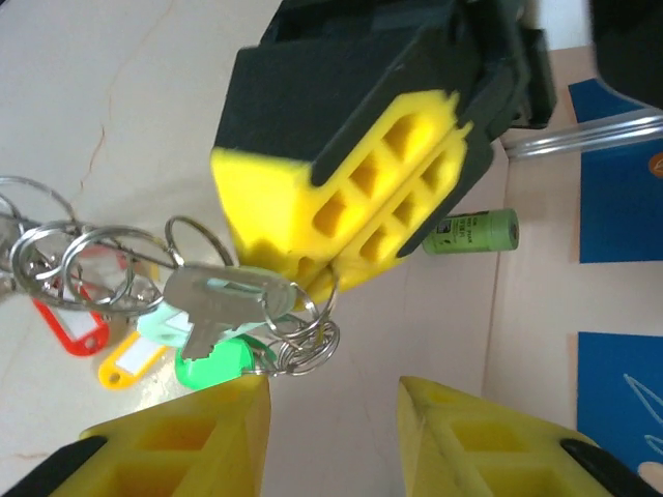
### What's the distance to pixel (229, 241) from the camera position?
Roughly 11.5 inches.

### What's the distance to pixel (306, 148) from the camera position?
Roughly 3.2 inches.

### What's the distance to pixel (347, 50) from the camera position?
Roughly 3.4 inches.

### What's the distance to pixel (15, 195) from the camera position?
Roughly 7.7 inches.

### What's the distance to pixel (411, 225) from the camera position?
Roughly 4.3 inches.

### What's the distance to pixel (186, 138) from the camera position?
Roughly 10.6 inches.

### Estimate depth: pixel (103, 372).
Maybe 8.6 inches.

### Distance from pixel (186, 138) to pixel (306, 148)?
8.4 inches

